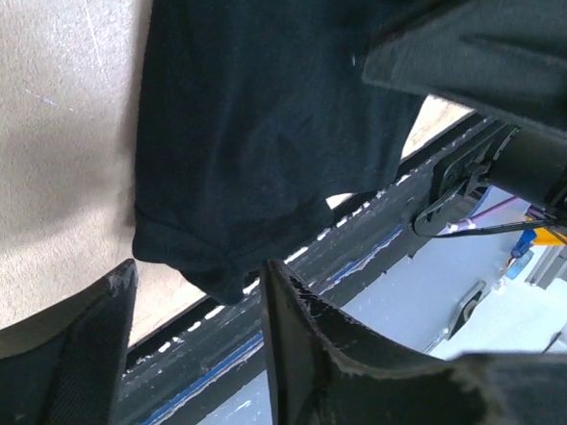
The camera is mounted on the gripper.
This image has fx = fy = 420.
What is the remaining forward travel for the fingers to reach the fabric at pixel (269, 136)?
roughly 0.063 m

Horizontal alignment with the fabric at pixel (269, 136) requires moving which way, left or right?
right

